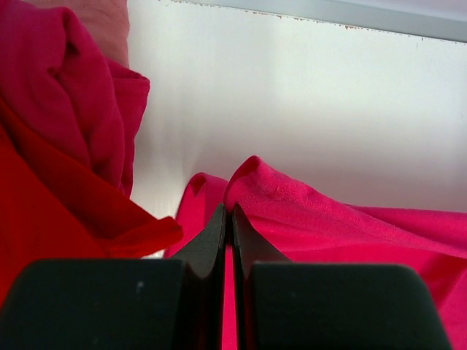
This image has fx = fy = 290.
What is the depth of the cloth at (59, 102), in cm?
15.2
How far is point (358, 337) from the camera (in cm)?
2.9
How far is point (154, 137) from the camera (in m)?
0.24
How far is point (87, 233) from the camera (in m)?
0.15
